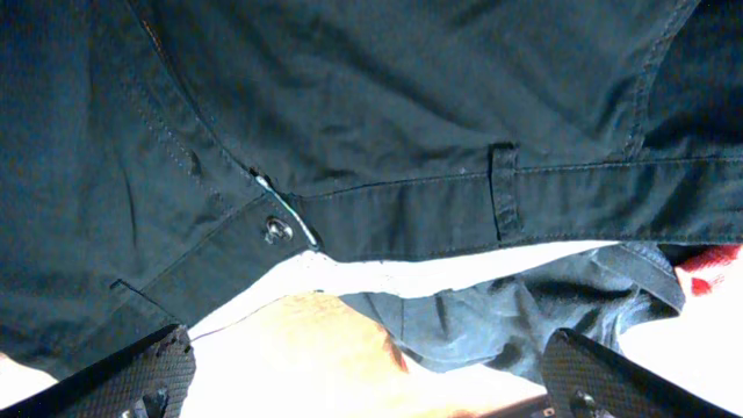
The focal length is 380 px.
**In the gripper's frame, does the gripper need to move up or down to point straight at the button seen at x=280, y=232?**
down

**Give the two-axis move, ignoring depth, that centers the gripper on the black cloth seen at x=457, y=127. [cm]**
right by 4.6 / up by 2.8

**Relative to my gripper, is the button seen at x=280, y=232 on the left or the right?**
left

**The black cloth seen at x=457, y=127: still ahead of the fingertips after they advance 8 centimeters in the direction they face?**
Yep

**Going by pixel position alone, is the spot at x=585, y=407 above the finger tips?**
Nope

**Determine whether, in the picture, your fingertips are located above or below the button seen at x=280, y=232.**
Below

